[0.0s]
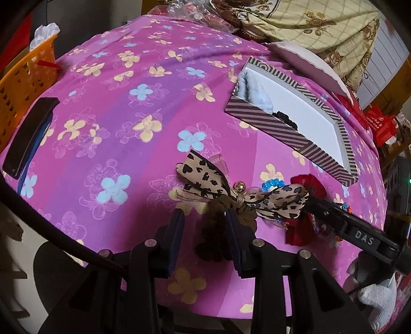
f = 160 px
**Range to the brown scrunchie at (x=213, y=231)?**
About 144 millimetres.

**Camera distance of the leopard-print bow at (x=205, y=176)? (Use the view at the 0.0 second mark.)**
About 150 millimetres.

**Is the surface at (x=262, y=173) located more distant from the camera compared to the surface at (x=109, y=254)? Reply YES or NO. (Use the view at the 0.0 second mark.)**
YES.

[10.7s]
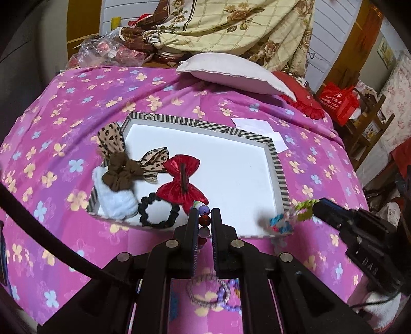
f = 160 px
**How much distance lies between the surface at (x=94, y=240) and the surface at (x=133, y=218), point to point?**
About 80 millimetres.

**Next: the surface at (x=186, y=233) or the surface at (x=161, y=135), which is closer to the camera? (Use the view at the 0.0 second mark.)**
The surface at (x=186, y=233).

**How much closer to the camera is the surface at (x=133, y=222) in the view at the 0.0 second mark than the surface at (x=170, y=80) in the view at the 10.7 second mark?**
311 millimetres.

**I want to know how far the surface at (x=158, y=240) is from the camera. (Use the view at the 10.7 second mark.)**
About 213 millimetres.

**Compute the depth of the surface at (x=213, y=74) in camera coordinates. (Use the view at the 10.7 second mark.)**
About 395 millimetres.

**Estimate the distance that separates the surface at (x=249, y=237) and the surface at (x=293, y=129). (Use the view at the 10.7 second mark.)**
About 443 millimetres.

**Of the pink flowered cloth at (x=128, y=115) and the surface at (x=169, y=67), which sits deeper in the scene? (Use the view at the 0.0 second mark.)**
The surface at (x=169, y=67).

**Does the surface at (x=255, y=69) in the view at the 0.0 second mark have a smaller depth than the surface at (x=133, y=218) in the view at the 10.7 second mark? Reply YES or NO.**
NO.

